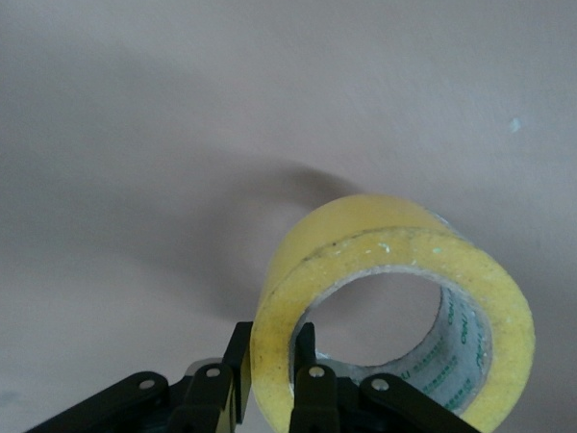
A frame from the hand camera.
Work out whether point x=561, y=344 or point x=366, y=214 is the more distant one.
Point x=561, y=344.
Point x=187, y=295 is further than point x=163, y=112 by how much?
4 centimeters.
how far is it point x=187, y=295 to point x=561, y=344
29 centimeters.
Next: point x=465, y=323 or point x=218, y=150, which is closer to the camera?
Point x=465, y=323.
